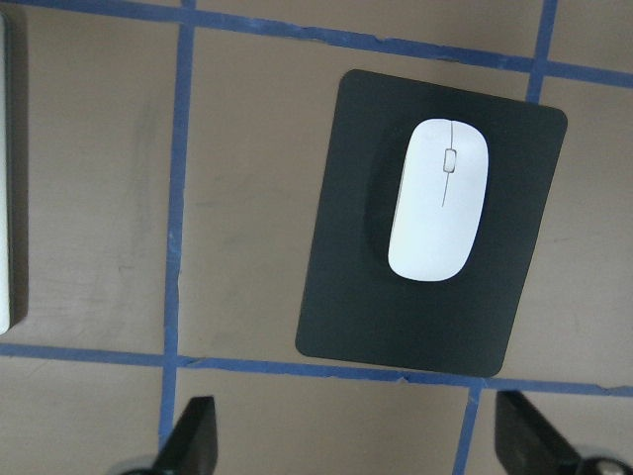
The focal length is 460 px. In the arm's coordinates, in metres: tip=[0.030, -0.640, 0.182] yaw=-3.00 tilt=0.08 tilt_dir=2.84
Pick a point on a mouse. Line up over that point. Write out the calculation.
Mouse: pixel (445, 170)
Spot straight below the gripper: (316, 281)
Error right in the image ≈ 0.085 m
Error up in the image ≈ 0.078 m
Image right, in the arm's axes = (cos(yaw), sin(yaw)) = (cos(-3.00), sin(-3.00)) = (-0.990, -0.141)
Image up, in the arm's axes = (-sin(yaw), cos(yaw)) = (0.141, -0.990)
Move = error right · image right + error up · image up = 0.085 · (-0.990, -0.141) + 0.078 · (0.141, -0.990) = (-0.073, -0.089) m
Goal = tip + move = (0.030, -0.640) + (-0.073, -0.089) = (-0.043, -0.729) m
Distance to move = √((-0.073)² + (-0.089)²) = 0.115 m
Lined up before the move (within 0.02 m)? 0.115 ≥ 0.02, so no
